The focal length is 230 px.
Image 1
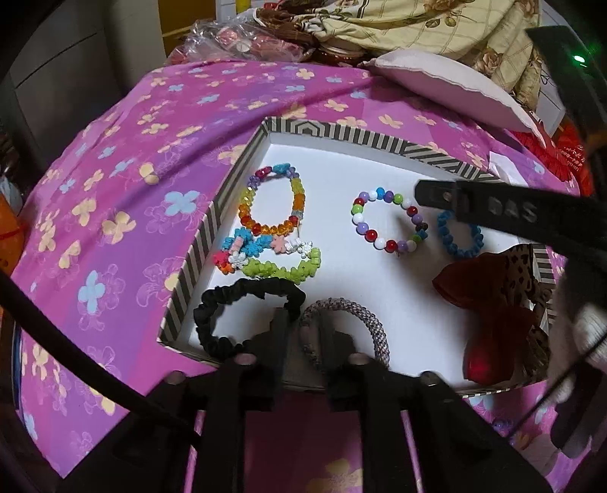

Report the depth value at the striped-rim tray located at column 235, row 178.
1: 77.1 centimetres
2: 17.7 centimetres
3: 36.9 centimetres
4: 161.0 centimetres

2

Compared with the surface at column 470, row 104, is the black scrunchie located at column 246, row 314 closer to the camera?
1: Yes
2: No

1

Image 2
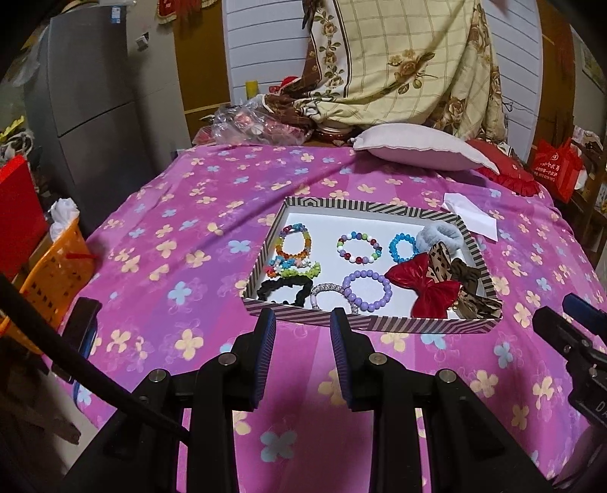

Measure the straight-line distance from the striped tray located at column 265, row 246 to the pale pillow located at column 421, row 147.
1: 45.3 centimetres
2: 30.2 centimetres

1

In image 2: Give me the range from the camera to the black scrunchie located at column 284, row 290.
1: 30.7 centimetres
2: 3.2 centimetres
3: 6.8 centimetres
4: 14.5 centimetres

1

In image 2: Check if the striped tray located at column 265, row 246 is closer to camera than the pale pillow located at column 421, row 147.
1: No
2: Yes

2

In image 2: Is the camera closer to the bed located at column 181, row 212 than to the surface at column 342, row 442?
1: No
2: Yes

1

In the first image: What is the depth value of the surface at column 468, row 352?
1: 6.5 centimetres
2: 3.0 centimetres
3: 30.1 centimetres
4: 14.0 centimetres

4

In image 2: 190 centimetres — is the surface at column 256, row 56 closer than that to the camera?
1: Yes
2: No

1

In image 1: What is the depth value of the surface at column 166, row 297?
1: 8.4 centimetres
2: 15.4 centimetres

2

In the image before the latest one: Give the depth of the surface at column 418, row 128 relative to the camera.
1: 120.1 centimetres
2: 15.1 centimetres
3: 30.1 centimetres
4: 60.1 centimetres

3

